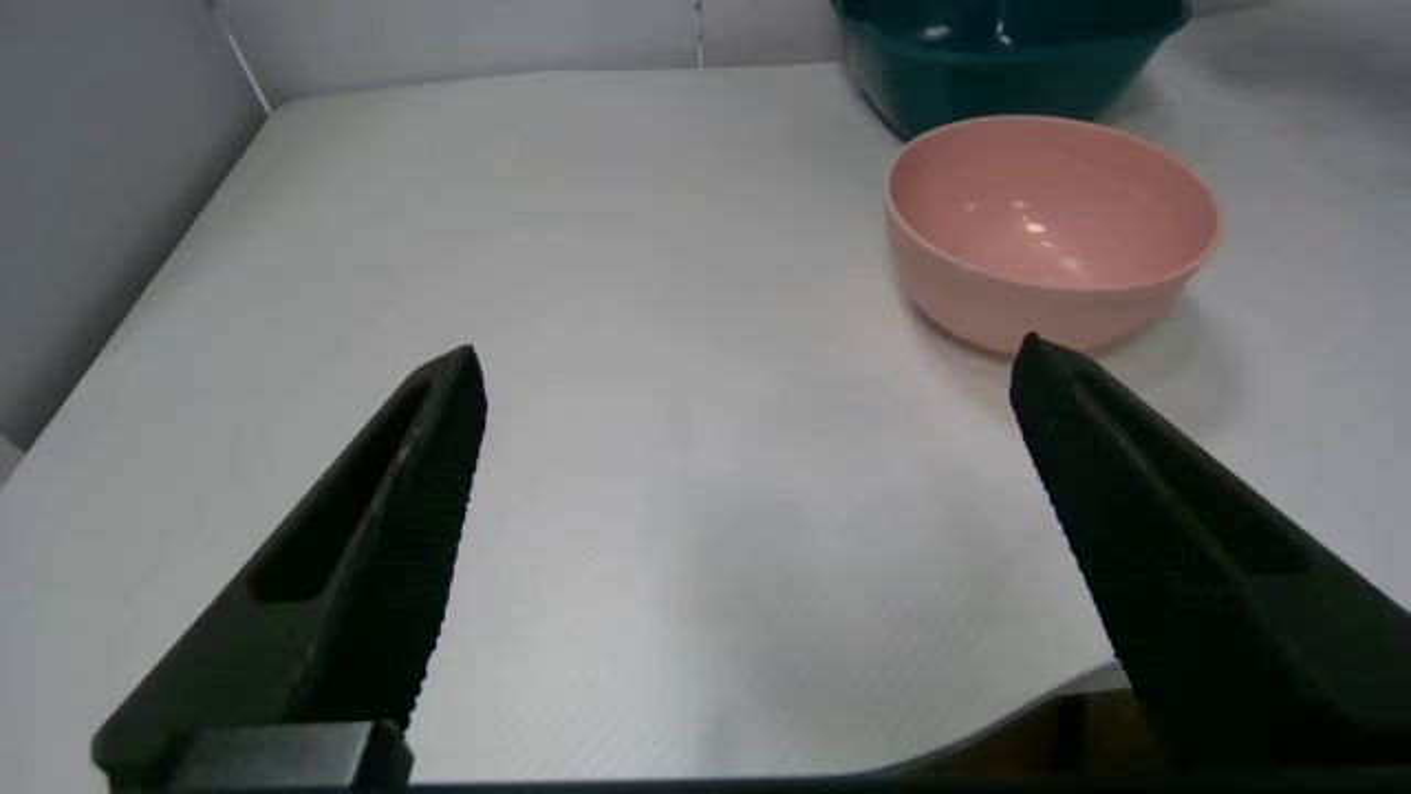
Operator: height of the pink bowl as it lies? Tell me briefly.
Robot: It's 6.9 cm tall.
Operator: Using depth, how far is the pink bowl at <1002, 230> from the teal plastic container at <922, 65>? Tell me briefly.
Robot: Around 11.9 cm.
